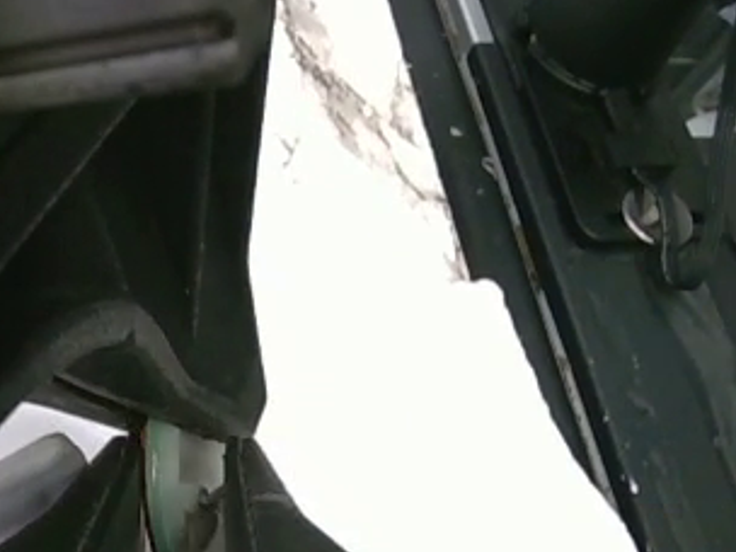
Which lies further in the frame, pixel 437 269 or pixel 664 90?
pixel 664 90

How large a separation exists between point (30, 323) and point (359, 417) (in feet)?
0.852

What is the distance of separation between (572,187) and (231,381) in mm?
283

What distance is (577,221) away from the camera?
1.276ft

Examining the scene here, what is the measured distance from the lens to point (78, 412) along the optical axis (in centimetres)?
12.4

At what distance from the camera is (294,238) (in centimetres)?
35.1

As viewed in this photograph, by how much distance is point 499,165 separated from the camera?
1.365ft

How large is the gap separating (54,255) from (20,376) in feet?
0.053

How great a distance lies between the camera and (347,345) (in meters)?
0.329

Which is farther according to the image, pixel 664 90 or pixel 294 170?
pixel 664 90

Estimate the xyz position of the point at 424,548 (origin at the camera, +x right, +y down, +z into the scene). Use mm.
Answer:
(17, 86, 299)

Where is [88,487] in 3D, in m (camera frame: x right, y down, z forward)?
(-0.035, 0.026, 0.113)

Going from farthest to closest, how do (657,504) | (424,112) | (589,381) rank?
(424,112) → (589,381) → (657,504)

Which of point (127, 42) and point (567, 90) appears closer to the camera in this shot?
point (127, 42)

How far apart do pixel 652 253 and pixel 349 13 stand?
0.533 ft

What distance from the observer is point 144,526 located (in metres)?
0.126

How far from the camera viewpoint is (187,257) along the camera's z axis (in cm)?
11.9

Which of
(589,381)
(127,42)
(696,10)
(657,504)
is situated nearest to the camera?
(127,42)

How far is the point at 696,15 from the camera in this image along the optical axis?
0.390 meters

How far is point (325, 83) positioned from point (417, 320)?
0.117 metres

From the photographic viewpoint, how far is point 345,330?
0.331 meters

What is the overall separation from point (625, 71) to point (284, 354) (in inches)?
7.67

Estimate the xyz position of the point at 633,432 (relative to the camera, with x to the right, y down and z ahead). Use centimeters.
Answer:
(9.3, 5.6, 35.3)
